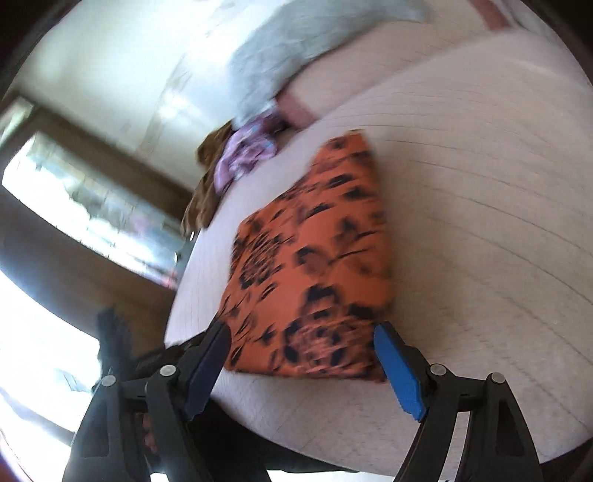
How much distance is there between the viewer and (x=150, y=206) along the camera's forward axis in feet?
3.58

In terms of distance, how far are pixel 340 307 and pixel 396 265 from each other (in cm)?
9.0

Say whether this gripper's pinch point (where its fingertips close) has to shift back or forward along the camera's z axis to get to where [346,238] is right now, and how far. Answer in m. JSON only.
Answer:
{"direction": "forward", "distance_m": 0.049}

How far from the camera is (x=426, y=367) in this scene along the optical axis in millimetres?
71

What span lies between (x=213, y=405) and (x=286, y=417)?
16.6cm

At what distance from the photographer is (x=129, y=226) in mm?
1002

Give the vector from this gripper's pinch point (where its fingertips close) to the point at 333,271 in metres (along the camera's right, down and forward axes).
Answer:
(0.024, -0.028, 0.040)

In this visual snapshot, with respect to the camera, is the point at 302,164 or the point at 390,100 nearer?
the point at 390,100

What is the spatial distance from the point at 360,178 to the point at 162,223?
4.140 ft

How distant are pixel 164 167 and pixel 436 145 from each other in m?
1.43

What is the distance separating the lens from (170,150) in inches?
43.18

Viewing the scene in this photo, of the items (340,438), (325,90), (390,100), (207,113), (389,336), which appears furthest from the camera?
(207,113)

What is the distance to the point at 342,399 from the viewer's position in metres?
0.18

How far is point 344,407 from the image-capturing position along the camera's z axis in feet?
0.57

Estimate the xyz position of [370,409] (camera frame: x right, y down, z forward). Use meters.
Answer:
(0.059, 0.125, 0.154)

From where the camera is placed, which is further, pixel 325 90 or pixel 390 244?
pixel 325 90

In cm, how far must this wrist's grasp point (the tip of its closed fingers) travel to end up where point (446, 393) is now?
8.9

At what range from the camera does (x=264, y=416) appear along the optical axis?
23.3 cm

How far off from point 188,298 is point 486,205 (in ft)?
2.38

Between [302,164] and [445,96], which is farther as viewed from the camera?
[302,164]

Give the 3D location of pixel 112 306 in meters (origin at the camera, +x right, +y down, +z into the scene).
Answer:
(-0.952, 0.236, 0.862)

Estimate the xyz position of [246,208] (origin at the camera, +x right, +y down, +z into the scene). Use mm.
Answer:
(-139, -134, 585)

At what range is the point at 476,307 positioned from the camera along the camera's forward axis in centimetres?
13.1

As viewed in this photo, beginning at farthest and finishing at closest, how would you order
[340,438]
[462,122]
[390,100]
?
[390,100]
[462,122]
[340,438]

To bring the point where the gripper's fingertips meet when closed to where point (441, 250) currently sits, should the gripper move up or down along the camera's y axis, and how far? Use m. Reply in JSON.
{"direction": "up", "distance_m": 0.045}

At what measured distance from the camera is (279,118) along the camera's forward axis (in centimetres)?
59.5

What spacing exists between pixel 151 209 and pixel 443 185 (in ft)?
4.45
